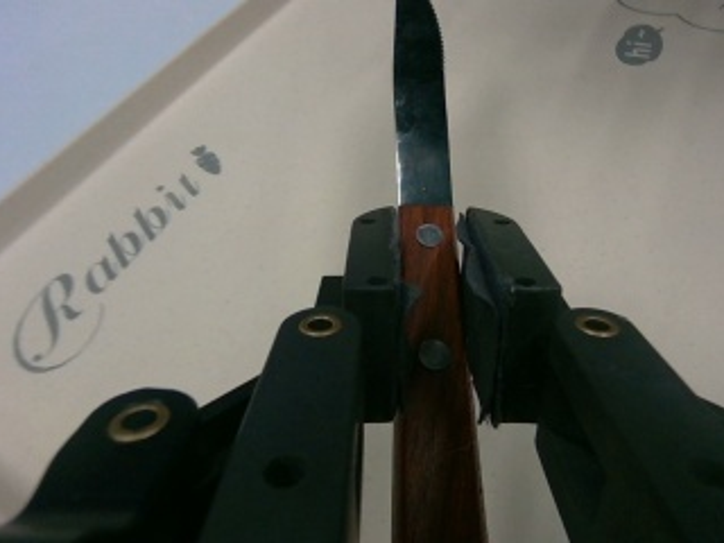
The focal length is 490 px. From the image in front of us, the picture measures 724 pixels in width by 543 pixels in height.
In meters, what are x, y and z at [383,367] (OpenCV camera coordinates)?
(0.004, 0.016, 0.082)

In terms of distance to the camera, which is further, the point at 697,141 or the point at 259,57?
the point at 259,57

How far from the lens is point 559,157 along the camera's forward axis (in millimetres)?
179

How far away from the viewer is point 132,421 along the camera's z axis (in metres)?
0.063

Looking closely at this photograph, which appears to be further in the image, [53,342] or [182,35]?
[182,35]

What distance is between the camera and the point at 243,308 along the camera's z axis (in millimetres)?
161

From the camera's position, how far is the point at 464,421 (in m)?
0.085

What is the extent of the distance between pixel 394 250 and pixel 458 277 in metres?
0.015

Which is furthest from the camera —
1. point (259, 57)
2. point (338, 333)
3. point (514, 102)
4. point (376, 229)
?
point (259, 57)

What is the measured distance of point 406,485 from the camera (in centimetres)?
8.1

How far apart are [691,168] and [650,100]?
39 millimetres

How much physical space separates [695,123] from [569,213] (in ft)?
0.230

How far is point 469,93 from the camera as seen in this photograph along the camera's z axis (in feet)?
0.679

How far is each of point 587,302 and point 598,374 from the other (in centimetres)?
9.1

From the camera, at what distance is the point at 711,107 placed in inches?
7.20

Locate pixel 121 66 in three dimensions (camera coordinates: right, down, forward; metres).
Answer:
(-0.122, -0.104, 0.258)

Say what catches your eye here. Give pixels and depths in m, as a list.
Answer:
- knife [424, 145]: 0.115 m

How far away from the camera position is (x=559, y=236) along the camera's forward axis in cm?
16.0
